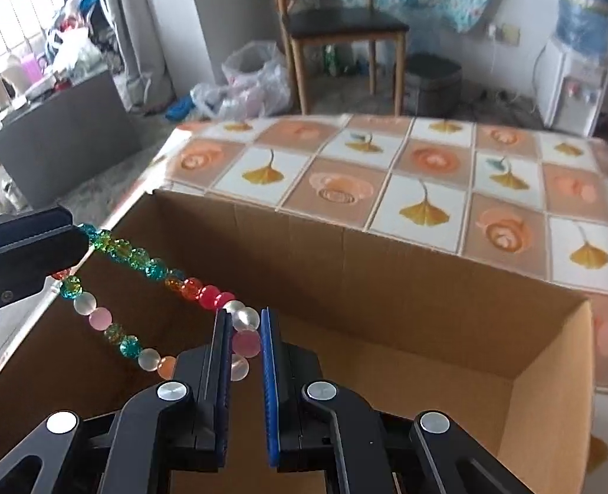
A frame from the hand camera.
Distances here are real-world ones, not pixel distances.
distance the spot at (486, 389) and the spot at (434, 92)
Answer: 1.272 m
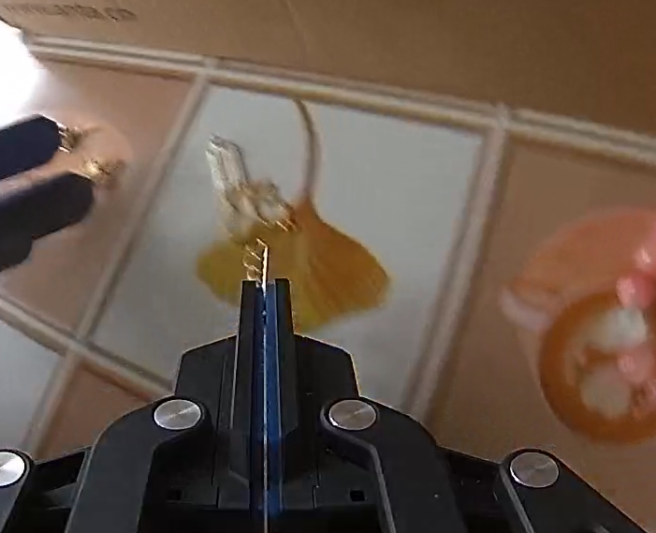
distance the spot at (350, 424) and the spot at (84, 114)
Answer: 0.153 m
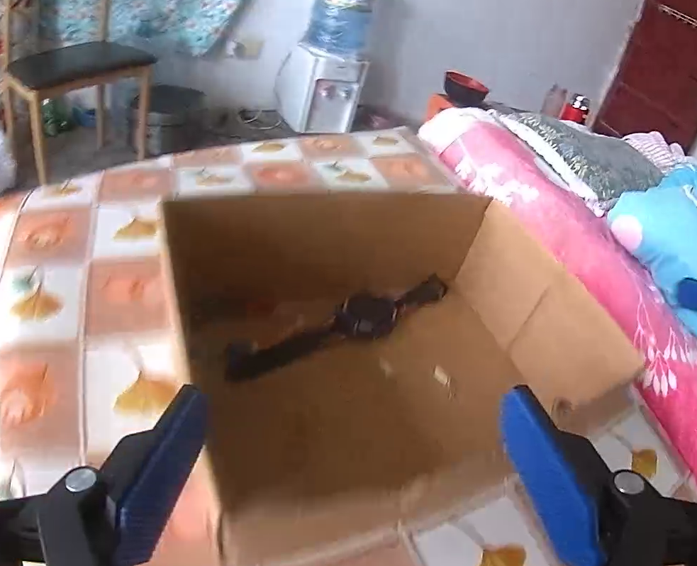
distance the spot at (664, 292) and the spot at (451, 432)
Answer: 0.433 m
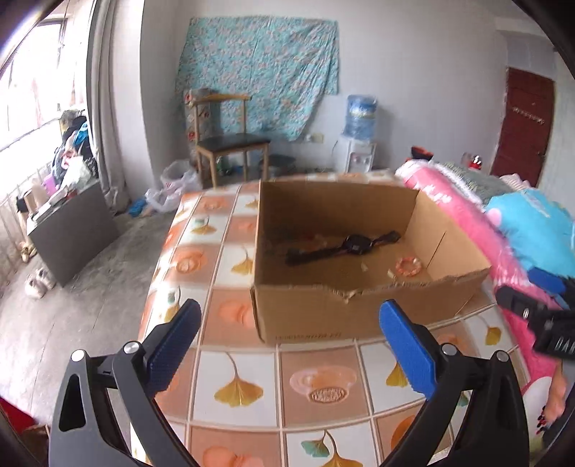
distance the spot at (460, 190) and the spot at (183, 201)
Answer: 0.870 m
